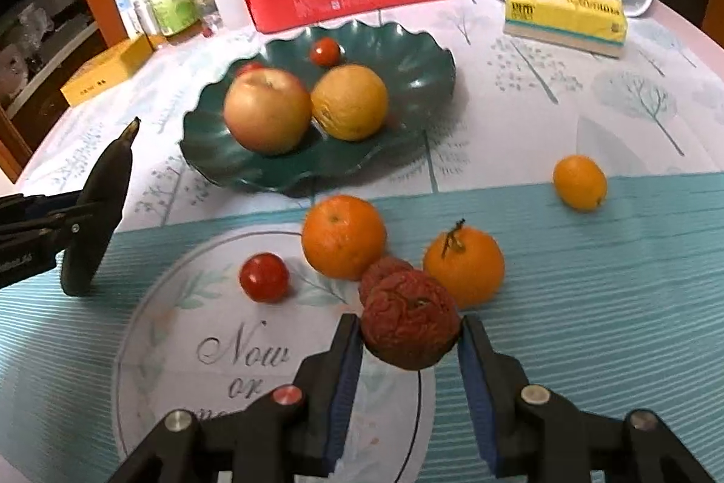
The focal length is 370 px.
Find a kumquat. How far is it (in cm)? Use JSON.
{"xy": [579, 182], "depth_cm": 19.9}
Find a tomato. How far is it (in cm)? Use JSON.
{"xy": [264, 276], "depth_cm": 18.3}
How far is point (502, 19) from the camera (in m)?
0.39
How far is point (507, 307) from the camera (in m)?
0.18
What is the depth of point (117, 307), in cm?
19.9
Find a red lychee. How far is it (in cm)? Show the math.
Position in the image: (410, 326)
Edges: (367, 298), (453, 341)
Size in pixels = √((453 − 367)² + (341 − 298)²) = 96 px
Actual size ≈ 2.9 cm
Depth = focal length × actual size ÷ size in pixels = 370 × 2.9 ÷ 96 = 11.2 cm
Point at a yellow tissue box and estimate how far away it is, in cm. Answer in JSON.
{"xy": [566, 14], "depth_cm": 31.3}
